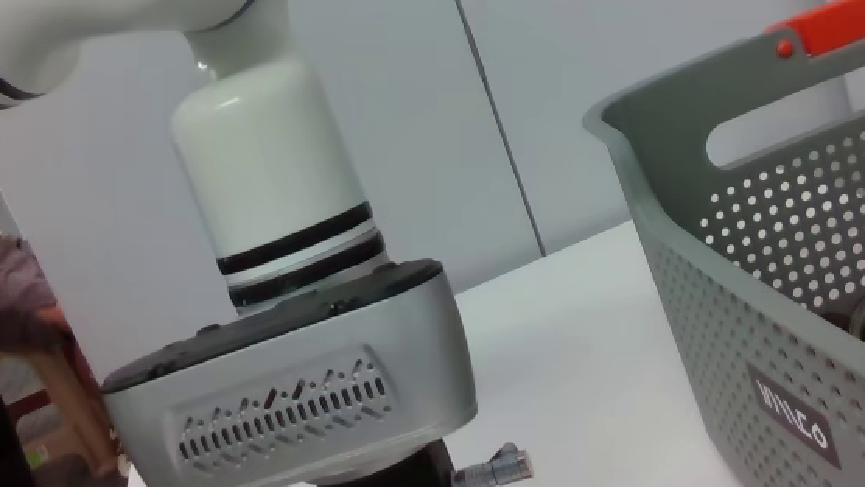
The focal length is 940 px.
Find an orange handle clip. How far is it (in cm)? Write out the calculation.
Location: (823, 27)
Opposite edges: (825, 3), (842, 47)
Apparent size = sqrt((842 - 825)**2 + (47 - 3)**2) = 47 px
Real size ~ 2.6 cm
Depth = focal length * real size / apparent size = 940 * 2.6 / 47 = 52.0 cm
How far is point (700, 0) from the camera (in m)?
0.787
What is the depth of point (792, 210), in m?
0.530
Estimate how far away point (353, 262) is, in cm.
33.3
